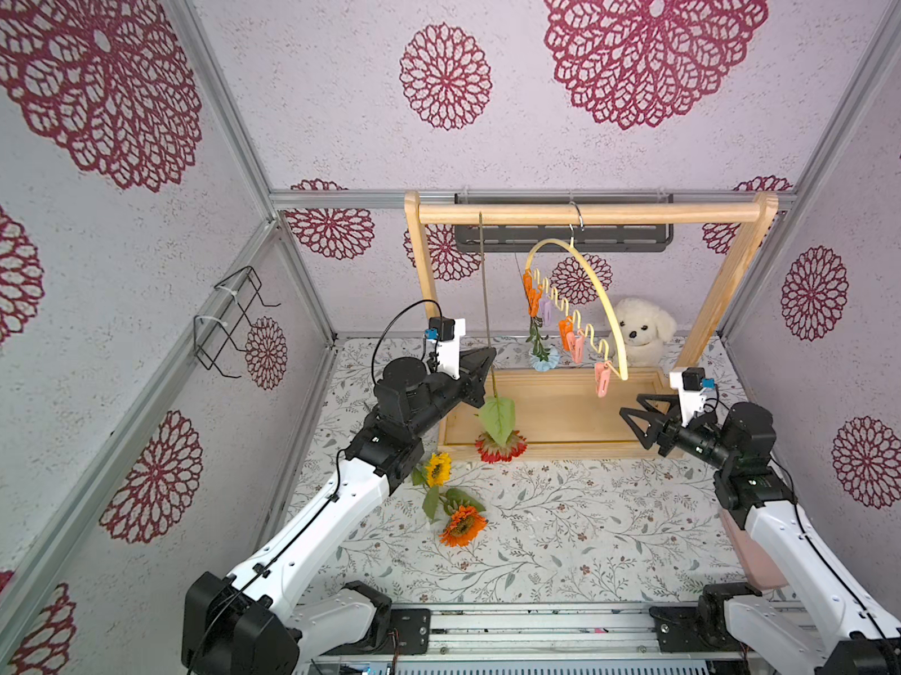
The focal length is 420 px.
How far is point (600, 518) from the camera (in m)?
0.89
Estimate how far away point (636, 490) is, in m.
0.94
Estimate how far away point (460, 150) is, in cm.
88.4
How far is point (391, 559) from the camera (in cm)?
84.0
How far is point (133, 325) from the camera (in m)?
0.62
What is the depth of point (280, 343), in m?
1.03
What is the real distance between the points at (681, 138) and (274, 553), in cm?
100.0
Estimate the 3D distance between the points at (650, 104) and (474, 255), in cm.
50.3
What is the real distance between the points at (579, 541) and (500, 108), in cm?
88.2
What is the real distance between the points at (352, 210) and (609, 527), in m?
0.92
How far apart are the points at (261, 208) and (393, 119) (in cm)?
36.6
